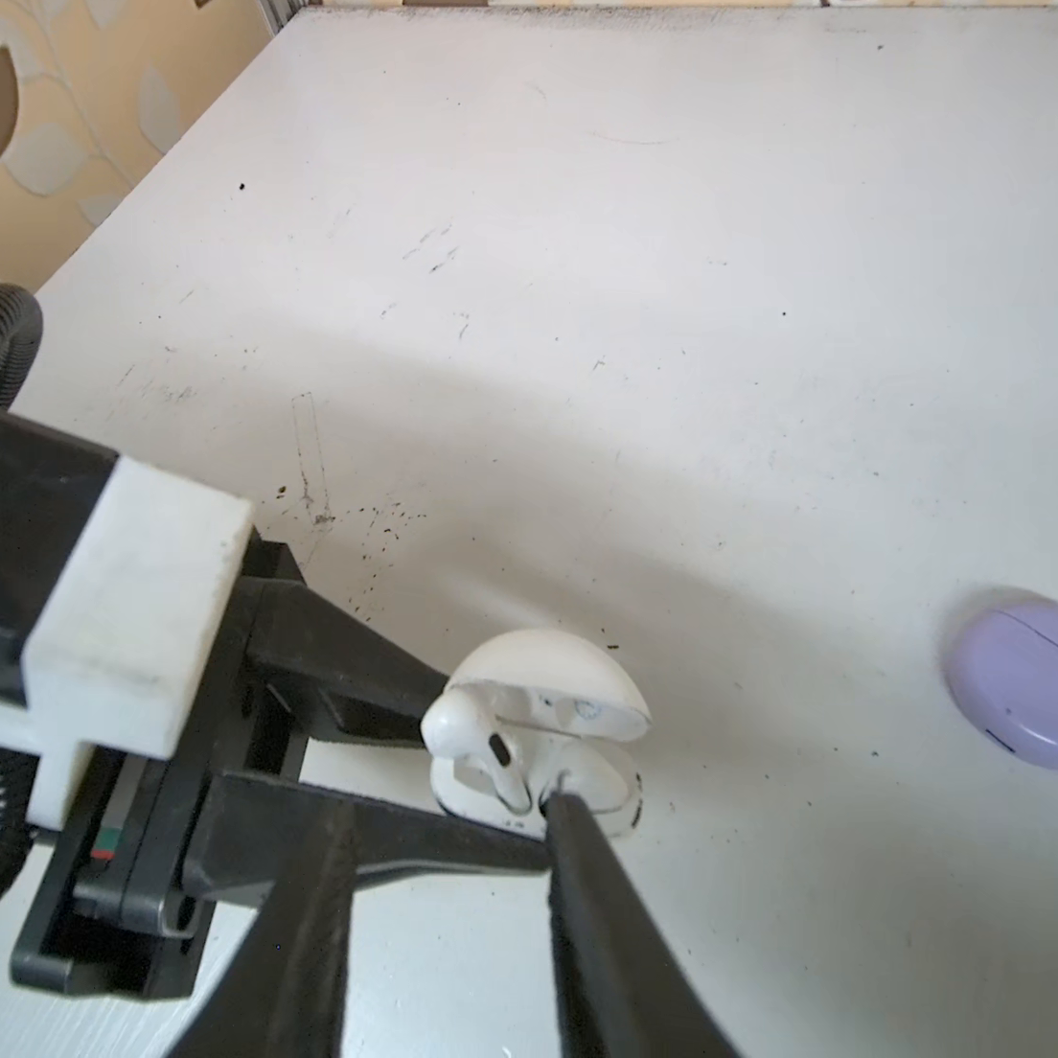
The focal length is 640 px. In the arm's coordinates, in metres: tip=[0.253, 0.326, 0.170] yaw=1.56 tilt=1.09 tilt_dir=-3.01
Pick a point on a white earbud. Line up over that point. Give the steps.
White earbud: pixel (477, 738)
Going straight down, the gripper lands at: (512, 874)
Offset right in the image ≈ -0.003 m
Offset up in the image ≈ 0.023 m
Image right, in the arm's axes = (cos(yaw), sin(yaw)) = (cos(1.56), sin(1.56)) = (0.011, 1.000)
Image up, in the arm's axes = (-sin(yaw), cos(yaw)) = (-1.000, 0.011)
Move = offset right * image right + offset up * image up = -0.003 * (0.011, 1.000) + 0.023 * (-1.000, 0.011) = (-0.023, -0.003) m
Goal = tip + move = (0.253, 0.326) + (-0.023, -0.003) = (0.230, 0.323) m
Distance to move = sqrt((-0.023)^2 + (-0.003)^2) = 0.023 m
Lined up before the move (within 0.02 m)? 0.023 >= 0.02, so no
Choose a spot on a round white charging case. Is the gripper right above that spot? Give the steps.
Round white charging case: pixel (590, 679)
Going straight down, the gripper lands at: (512, 874)
Offset right in the image ≈ 0.023 m
Offset up in the image ≈ 0.034 m
Image right, in the arm's axes = (cos(yaw), sin(yaw)) = (cos(1.56), sin(1.56)) = (0.011, 1.000)
Image up, in the arm's axes = (-sin(yaw), cos(yaw)) = (-1.000, 0.011)
Move = offset right * image right + offset up * image up = 0.023 * (0.011, 1.000) + 0.034 * (-1.000, 0.011) = (-0.034, 0.023) m
Goal = tip + move = (0.253, 0.326) + (-0.034, 0.023) = (0.219, 0.349) m
Distance to move = sqrt((-0.034)^2 + 0.023^2) = 0.041 m
Lined up (within 0.02 m)? 0.041 >= 0.02, so no
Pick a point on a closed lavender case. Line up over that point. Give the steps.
Closed lavender case: pixel (1043, 695)
Going straight down, the gripper lands at: (512, 874)
Offset right in the image ≈ 0.157 m
Offset up in the image ≈ 0.051 m
Image right, in the arm's axes = (cos(yaw), sin(yaw)) = (cos(1.56), sin(1.56)) = (0.011, 1.000)
Image up, in the arm's axes = (-sin(yaw), cos(yaw)) = (-1.000, 0.011)
Move = offset right * image right + offset up * image up = 0.157 * (0.011, 1.000) + 0.051 * (-1.000, 0.011) = (-0.049, 0.158) m
Goal = tip + move = (0.253, 0.326) + (-0.049, 0.158) = (0.204, 0.484) m
Distance to move = sqrt((-0.049)^2 + 0.158^2) = 0.165 m
Lined up before the move (within 0.02 m)? 0.165 >= 0.02, so no
